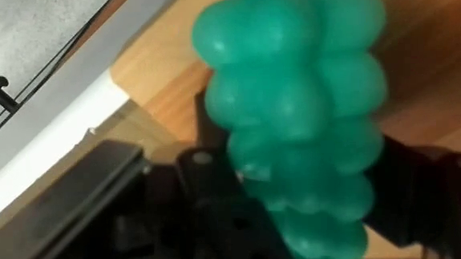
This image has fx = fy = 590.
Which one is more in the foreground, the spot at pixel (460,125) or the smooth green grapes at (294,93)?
The smooth green grapes at (294,93) is closer to the camera.
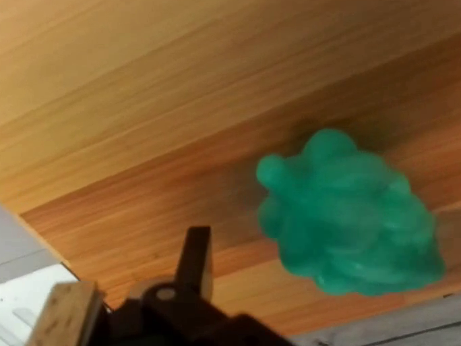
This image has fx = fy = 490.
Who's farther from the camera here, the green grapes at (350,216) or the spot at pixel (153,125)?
The spot at pixel (153,125), I'd say.
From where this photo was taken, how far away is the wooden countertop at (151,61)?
It's about 13.9 centimetres away.
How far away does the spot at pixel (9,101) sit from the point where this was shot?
The camera is 14.9 centimetres from the spot at pixel (9,101).
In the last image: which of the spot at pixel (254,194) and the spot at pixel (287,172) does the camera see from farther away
The spot at pixel (254,194) is further.
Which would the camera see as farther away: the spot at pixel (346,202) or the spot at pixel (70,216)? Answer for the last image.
The spot at pixel (70,216) is farther.
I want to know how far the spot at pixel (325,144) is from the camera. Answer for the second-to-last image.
It's 13.5 centimetres away.
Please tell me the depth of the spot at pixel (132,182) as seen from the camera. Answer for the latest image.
The camera is 16.5 centimetres from the spot at pixel (132,182).
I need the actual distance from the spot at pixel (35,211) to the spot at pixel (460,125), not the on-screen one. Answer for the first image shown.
Around 11.3 centimetres.
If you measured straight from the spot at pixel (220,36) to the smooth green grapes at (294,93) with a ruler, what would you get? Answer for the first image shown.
About 2.2 centimetres.
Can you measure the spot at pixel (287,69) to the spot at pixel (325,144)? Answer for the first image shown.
Around 1.9 centimetres.
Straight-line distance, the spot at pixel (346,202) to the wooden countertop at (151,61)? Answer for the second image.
That's roughly 6.5 centimetres.
